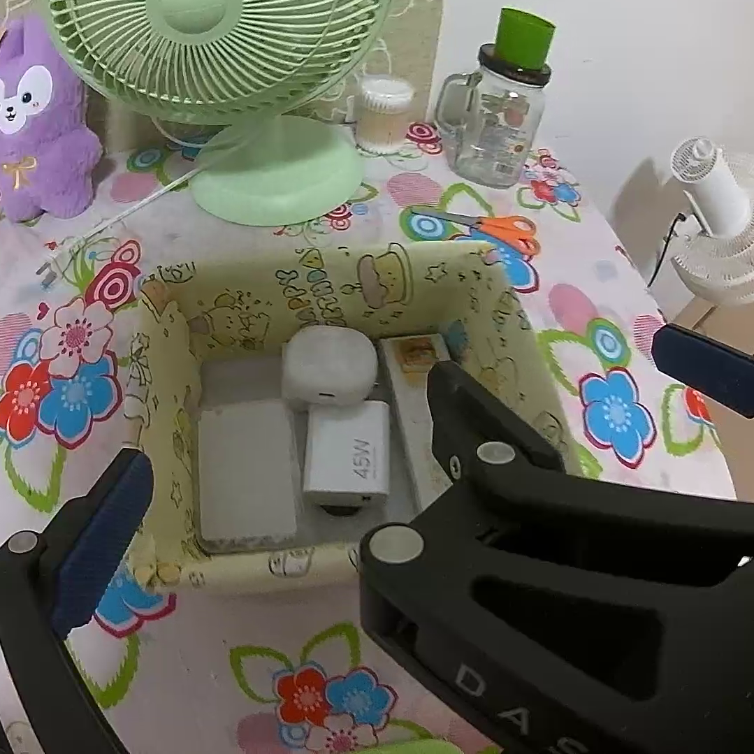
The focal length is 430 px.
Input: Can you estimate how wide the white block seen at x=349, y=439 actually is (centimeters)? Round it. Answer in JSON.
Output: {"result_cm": 4}
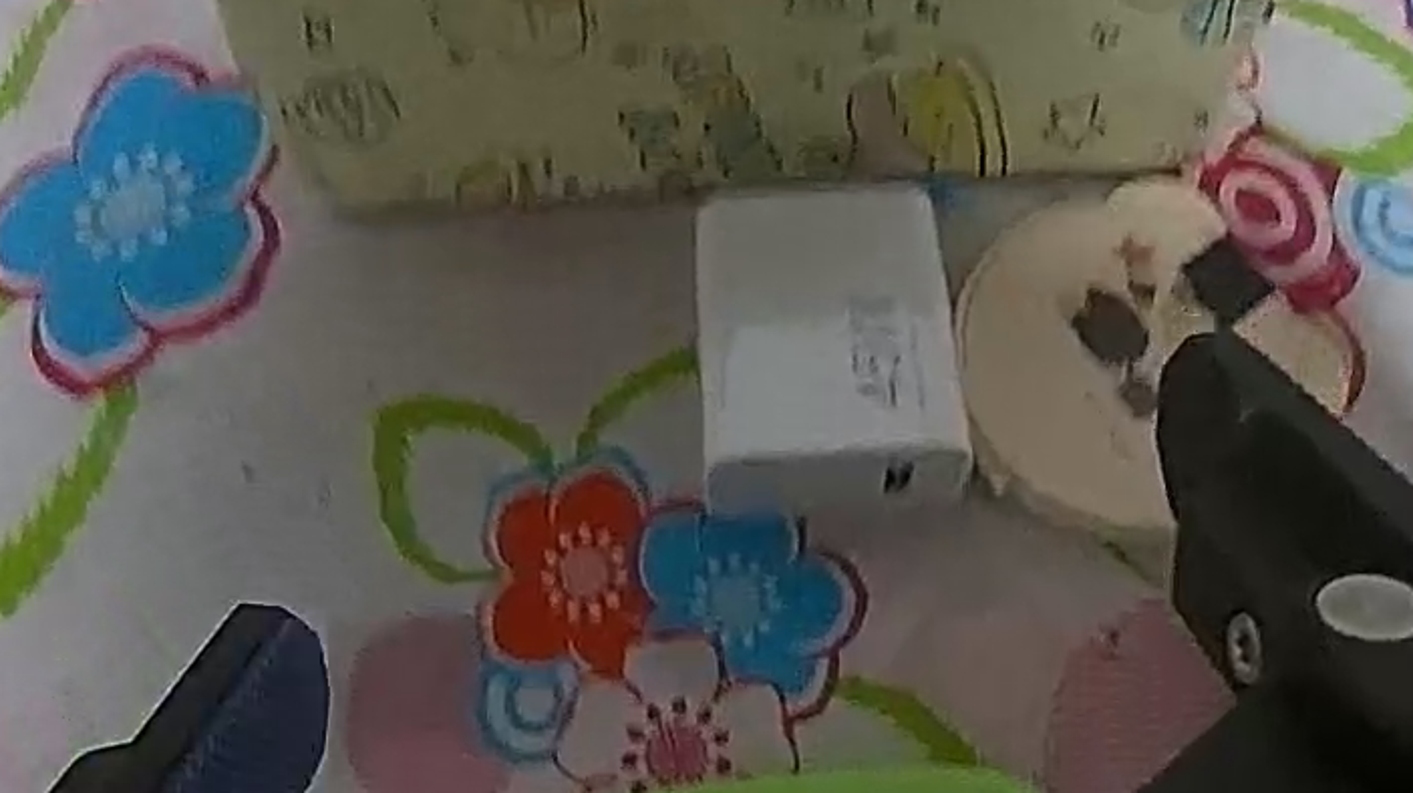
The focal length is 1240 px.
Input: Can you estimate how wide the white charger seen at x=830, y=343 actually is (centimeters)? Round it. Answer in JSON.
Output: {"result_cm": 5}
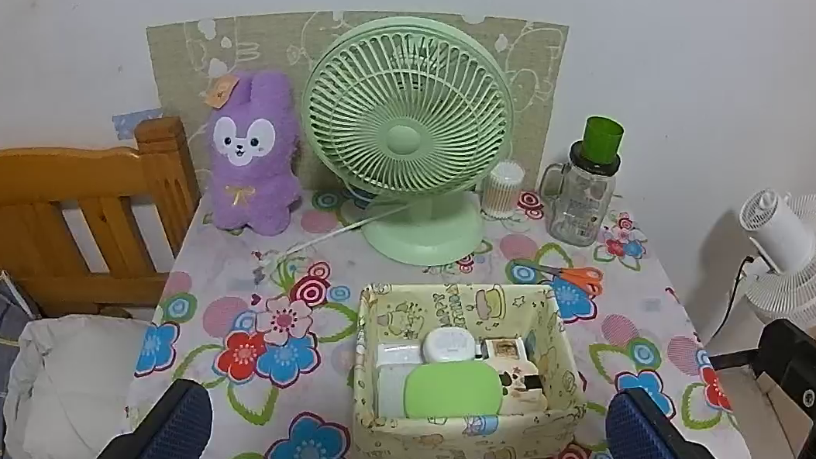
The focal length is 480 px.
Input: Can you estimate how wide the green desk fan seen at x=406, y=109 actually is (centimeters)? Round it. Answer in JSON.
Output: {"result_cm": 22}
